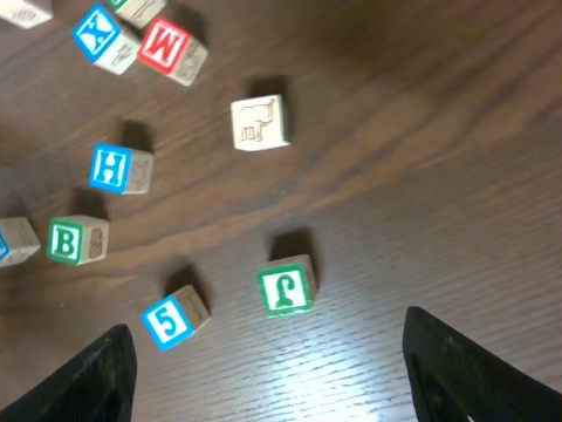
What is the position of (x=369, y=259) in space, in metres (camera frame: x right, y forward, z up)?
(0.057, 0.254, -0.032)

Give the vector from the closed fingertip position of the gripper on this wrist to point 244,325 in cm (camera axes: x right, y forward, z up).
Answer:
(-2.0, 17.9, -4.8)

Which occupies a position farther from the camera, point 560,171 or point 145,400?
point 145,400

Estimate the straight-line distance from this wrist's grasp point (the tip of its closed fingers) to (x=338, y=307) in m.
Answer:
0.17

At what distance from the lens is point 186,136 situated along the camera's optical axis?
0.27 meters

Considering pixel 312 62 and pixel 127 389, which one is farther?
pixel 312 62

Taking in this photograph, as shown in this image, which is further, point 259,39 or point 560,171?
point 259,39

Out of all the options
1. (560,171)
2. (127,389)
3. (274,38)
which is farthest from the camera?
(274,38)

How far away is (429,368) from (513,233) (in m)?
0.19

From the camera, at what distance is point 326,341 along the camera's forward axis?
263mm

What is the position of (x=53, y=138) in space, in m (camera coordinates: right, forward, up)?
(-0.187, 0.299, 0.059)

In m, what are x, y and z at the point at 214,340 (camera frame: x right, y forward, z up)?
(-0.049, 0.279, -0.096)

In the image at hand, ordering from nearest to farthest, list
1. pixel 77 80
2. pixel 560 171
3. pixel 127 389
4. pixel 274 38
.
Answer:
pixel 127 389 < pixel 560 171 < pixel 274 38 < pixel 77 80

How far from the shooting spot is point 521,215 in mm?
234

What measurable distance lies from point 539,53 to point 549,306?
0.486 ft

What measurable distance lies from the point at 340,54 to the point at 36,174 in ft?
0.85

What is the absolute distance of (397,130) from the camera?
0.24m

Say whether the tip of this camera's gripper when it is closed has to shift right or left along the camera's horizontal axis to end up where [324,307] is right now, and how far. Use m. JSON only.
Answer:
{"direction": "right", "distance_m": 0.036}

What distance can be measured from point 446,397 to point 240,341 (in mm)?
212

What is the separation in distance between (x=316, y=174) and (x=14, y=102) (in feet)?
0.86

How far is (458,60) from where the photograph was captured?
0.775 ft

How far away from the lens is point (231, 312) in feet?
0.90

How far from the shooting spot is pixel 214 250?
275 mm

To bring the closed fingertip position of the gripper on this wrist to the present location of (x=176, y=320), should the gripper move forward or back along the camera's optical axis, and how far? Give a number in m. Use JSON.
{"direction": "forward", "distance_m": 0.156}

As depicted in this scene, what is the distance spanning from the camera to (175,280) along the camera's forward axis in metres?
0.28

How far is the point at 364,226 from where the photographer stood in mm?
253

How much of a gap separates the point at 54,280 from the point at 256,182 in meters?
0.20
